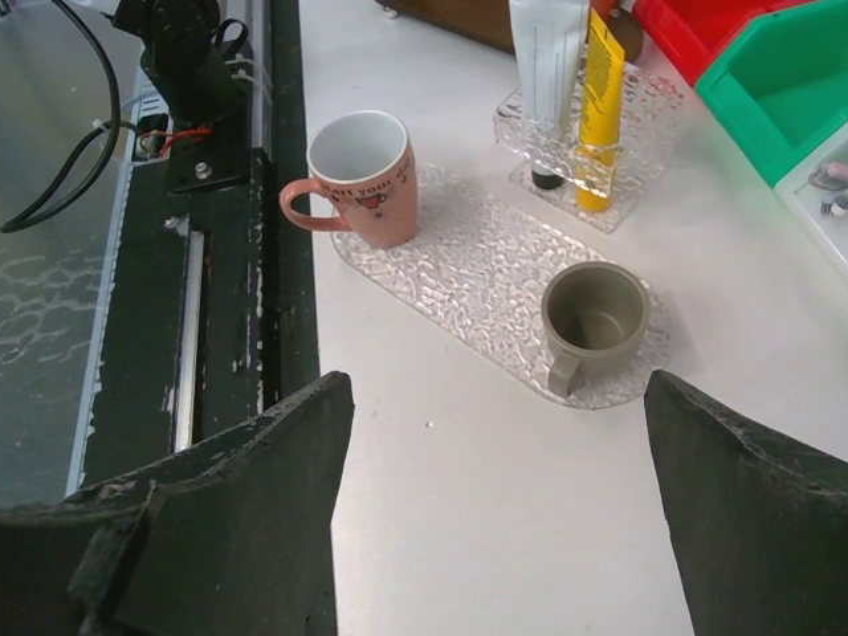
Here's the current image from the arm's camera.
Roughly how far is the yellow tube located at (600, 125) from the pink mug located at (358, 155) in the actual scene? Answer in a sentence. The direct distance between the yellow tube located at (600, 125) and the pink mug located at (358, 155) works out to 172 millimetres.
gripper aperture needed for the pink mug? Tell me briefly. The pink mug is roughly 78 millimetres across.
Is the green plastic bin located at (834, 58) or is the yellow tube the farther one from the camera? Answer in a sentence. Looking at the green plastic bin located at (834, 58) and the yellow tube, the one further back is the green plastic bin.
